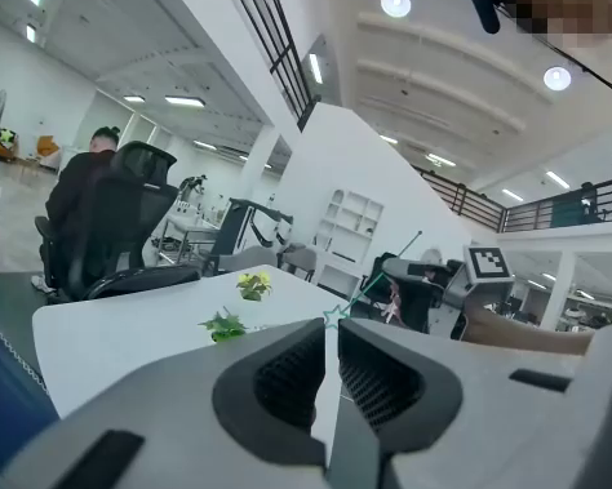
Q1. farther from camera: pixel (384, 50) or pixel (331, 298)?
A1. pixel (384, 50)

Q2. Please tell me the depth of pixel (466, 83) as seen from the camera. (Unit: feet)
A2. 10

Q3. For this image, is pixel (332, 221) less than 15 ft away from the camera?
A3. Yes

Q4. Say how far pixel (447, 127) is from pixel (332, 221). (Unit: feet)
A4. 18

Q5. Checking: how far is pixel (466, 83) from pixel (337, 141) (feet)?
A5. 14

